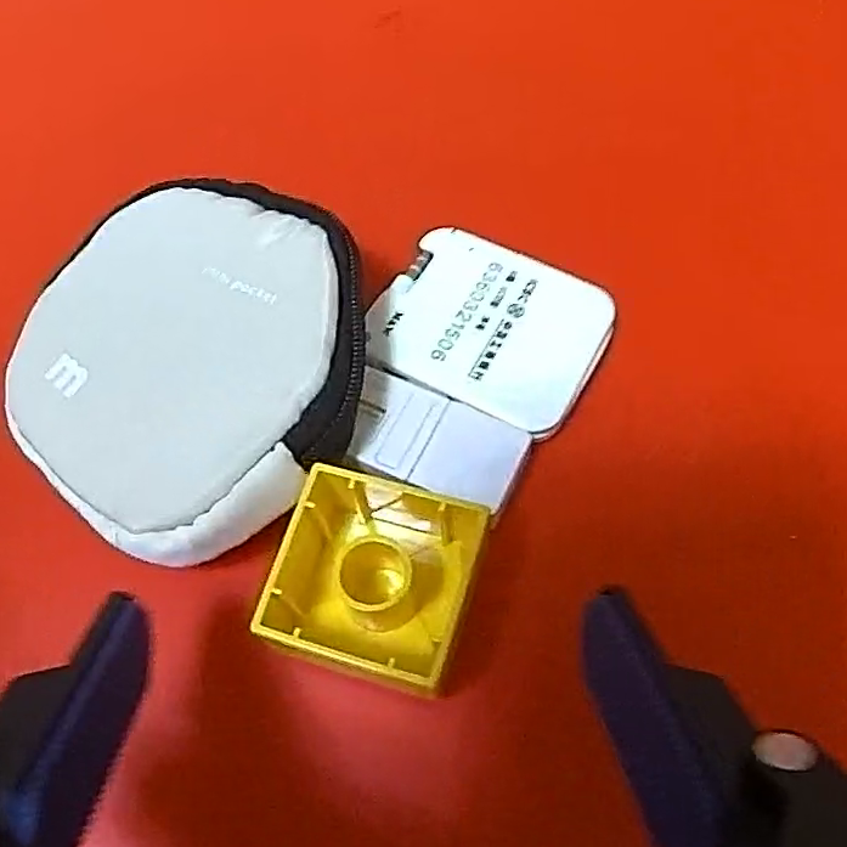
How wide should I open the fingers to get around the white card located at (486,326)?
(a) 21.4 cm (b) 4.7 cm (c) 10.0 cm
(b) 4.7 cm

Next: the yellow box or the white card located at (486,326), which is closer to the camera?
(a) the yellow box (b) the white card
(a) the yellow box

